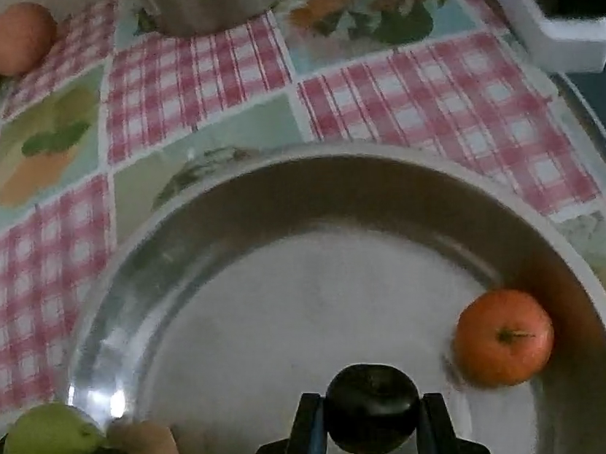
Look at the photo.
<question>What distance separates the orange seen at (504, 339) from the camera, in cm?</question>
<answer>15.1 centimeters</answer>
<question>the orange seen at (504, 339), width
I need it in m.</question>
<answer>0.036 meters</answer>
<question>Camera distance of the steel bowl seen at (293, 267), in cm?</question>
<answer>19.6 centimeters</answer>
